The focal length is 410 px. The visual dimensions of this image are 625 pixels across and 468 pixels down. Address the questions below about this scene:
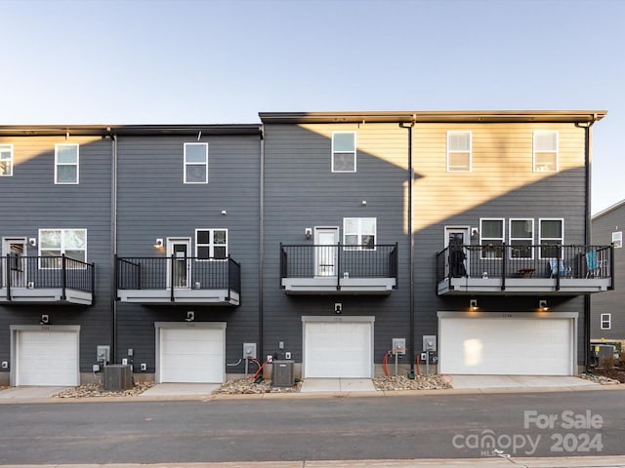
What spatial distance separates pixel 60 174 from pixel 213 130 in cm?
510

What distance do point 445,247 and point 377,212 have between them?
2358mm

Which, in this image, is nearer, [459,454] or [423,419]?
[459,454]

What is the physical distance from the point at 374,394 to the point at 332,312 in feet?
9.11

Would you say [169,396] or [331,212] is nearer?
[169,396]

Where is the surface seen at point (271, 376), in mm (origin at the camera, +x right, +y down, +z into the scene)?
(-1144, 4039, 11461)

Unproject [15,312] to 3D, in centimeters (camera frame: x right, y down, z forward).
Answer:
(-923, 244, 1259)

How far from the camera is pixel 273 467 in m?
5.76

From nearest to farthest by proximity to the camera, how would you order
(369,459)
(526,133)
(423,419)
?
(369,459) < (423,419) < (526,133)

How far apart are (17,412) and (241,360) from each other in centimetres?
555

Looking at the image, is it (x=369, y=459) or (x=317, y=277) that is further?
(x=317, y=277)

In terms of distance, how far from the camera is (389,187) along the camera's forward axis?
1266cm

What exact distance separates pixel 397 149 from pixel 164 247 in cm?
791

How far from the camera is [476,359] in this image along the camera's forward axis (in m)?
12.4

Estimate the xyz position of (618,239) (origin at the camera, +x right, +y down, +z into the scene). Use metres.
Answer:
(17.01, 0.30, 22.55)

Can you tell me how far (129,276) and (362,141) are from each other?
8.34m

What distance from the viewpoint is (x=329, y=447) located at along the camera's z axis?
6574mm

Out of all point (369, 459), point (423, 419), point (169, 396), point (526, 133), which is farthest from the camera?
point (526, 133)

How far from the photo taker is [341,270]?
12.4m

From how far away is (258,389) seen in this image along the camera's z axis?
1112cm

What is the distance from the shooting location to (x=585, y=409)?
8.53 meters

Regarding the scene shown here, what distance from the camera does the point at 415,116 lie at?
1253 centimetres

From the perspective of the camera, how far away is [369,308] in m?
12.5
